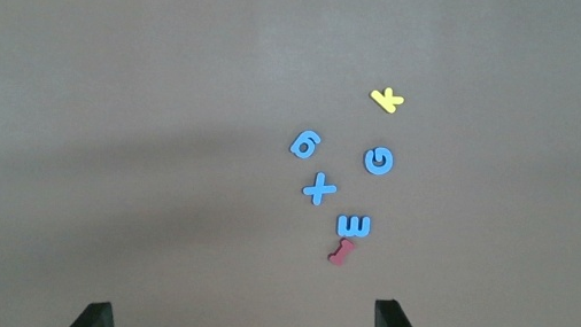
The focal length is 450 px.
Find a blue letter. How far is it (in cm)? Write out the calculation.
Position in the image: (349, 227)
Edge pixels: (338, 226), (370, 226)
Size in the image = 370 − 338 = 32 px
True size ≈ 3.8 cm
Distance = focal length × true size ÷ size in the image = 450 × 3.8 ÷ 32 = 53.4 cm
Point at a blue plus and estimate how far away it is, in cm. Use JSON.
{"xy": [319, 189], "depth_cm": 51.1}
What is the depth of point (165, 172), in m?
0.505
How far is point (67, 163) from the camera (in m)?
0.500
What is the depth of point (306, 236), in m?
0.519
